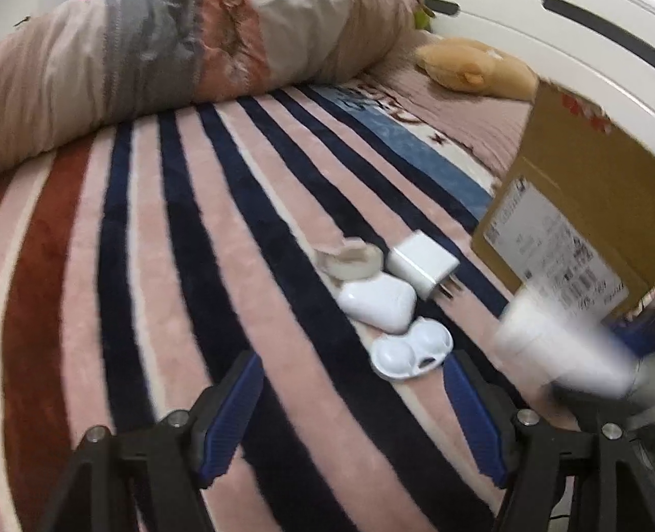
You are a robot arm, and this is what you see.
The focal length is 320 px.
Prompt: How far apart, point to point, are the tape at [349, 259] and the surface at [174, 203]?
(a) 31.5 centimetres
(b) 18.1 centimetres
Response: b

Prompt: How far apart, point to point, are the blanket at [115, 295] and the surface at [183, 325]?
(a) 6.6 centimetres
(b) 11.9 centimetres
Response: a

Prompt: How far apart, point to point, are the surface at [349, 236] and the surface at [177, 358]?
(a) 17.1 centimetres
(b) 27.1 centimetres
(c) 67.6 centimetres
(d) 42.8 centimetres
Response: a

Prompt: How far apart, point to point, are the surface at [177, 330] and the surface at [127, 379]?
(a) 4.9 centimetres
(b) 2.0 centimetres
(c) 3.1 centimetres
(d) 1.2 centimetres
Response: a

